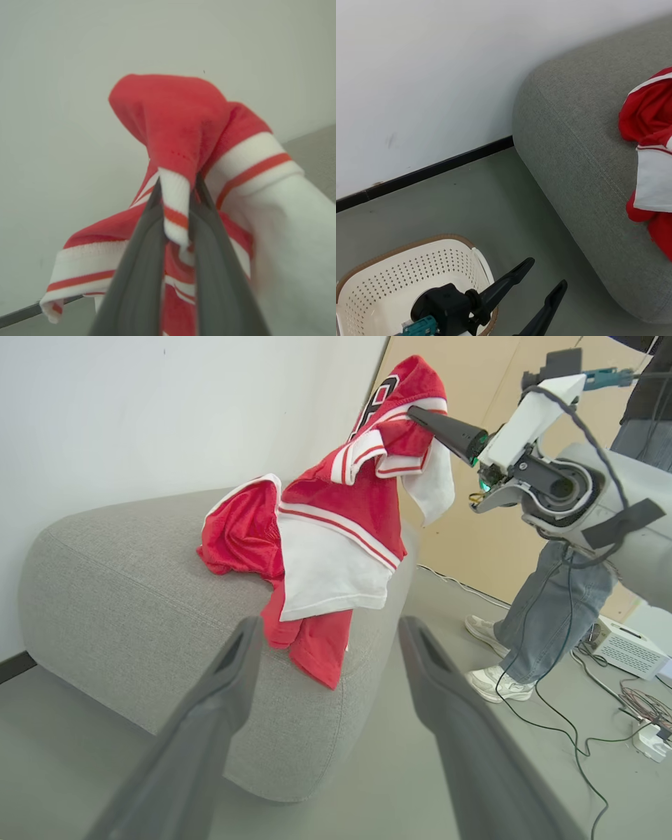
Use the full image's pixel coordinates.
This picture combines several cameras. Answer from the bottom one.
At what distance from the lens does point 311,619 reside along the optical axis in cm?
38.6

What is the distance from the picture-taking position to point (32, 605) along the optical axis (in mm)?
476

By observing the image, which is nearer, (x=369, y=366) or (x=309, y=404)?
(x=309, y=404)

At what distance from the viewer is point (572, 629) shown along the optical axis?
931mm

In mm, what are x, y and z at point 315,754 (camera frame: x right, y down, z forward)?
(-26, 210, 435)

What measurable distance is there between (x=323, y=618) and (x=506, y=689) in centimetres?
85.6

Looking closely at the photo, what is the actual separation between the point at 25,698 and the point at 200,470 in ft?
1.807

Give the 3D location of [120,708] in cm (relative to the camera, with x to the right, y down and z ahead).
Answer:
(-30.9, 17.4, 48.9)

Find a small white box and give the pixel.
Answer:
(628,650)

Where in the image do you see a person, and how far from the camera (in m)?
(561, 595), 0.940 m

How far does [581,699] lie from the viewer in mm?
1196

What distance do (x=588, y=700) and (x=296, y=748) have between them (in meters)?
1.247

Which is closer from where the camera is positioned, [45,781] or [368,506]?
[368,506]

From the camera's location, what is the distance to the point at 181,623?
1.401ft

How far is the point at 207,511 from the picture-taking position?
0.624 meters

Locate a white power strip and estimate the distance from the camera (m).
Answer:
(650,742), 1.013 m

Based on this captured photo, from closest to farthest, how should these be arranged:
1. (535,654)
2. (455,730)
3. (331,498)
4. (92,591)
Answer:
1. (455,730)
2. (331,498)
3. (92,591)
4. (535,654)

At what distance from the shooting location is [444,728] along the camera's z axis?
0.074m

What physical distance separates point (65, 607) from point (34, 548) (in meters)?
0.105

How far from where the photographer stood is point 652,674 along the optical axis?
1457mm
